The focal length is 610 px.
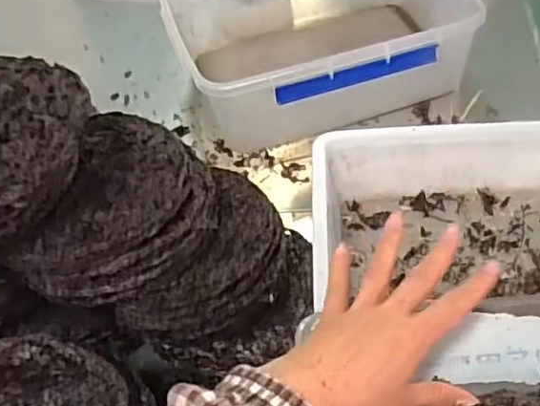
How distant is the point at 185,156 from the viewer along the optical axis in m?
0.657

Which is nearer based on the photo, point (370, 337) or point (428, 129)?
point (370, 337)

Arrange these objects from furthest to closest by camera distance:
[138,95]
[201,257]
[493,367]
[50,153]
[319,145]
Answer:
[138,95] → [319,145] → [201,257] → [50,153] → [493,367]

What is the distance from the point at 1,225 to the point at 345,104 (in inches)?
19.26

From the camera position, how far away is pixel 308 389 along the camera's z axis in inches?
12.29

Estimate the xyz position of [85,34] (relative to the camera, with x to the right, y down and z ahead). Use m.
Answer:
(-0.292, -0.275, 1.121)

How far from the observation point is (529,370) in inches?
15.16

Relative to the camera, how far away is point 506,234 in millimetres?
756

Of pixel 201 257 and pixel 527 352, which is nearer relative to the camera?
pixel 527 352

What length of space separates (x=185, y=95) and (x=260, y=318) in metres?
0.459

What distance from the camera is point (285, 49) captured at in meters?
1.059

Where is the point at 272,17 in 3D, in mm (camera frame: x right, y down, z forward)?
(12, -310, 1075)

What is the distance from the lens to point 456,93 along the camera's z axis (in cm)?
96.3

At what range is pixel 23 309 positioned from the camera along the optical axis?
677mm

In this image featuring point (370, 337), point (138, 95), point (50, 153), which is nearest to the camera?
point (370, 337)

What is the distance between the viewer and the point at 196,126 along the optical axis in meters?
0.971

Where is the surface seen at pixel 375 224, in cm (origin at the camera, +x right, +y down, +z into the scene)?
(14.1, 2.8, 80.0)

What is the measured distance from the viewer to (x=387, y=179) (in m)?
0.804

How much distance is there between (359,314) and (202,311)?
0.273 meters

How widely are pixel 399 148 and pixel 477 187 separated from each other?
129 mm

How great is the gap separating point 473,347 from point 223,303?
28.9 cm

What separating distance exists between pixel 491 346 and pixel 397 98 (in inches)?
22.30
